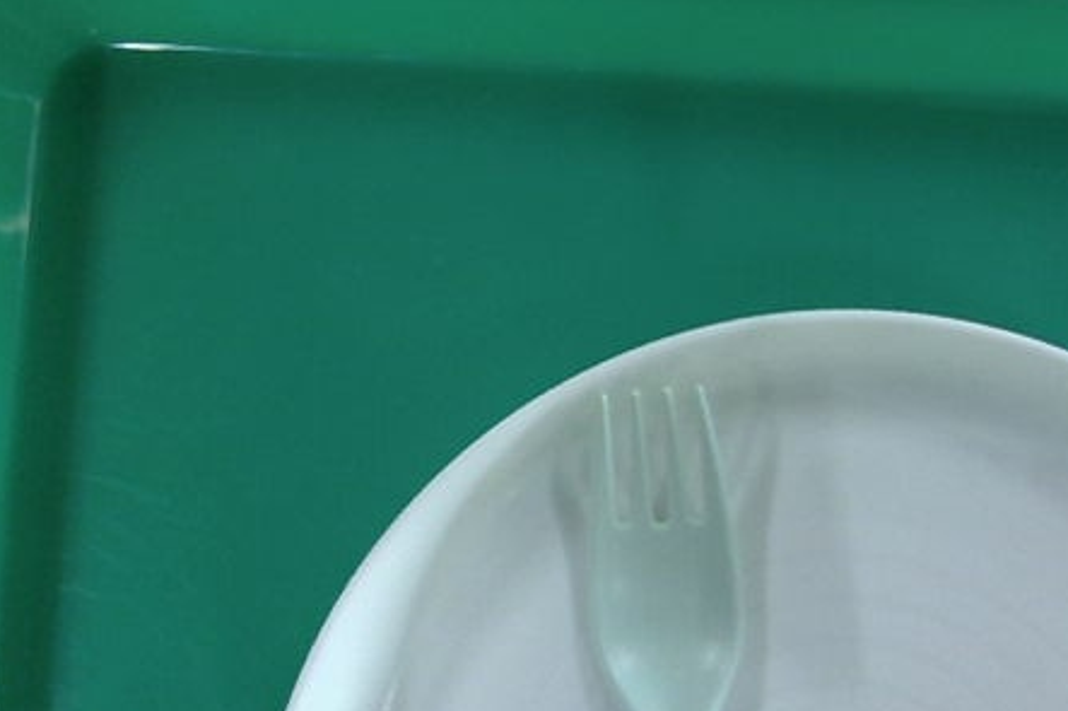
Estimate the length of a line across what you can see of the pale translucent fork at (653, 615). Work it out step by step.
Real span: about 2.5 cm
Edge pixels: (591, 619), (737, 610)
Span in the image = sqrt((737 - 591)^2 + (619 - 610)^2) = 146 px
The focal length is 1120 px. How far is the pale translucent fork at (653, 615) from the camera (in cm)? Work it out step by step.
Distance from the camera = focal length * real span / span in the image = 1120 * 2.5 / 146 = 19.2 cm
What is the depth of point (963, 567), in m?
0.189
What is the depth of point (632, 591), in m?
0.190
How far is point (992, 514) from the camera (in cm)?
18.9
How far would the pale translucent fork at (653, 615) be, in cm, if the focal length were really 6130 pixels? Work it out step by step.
Distance from the camera = focal length * real span / span in the image = 6130 * 2.5 / 146 = 105.0 cm
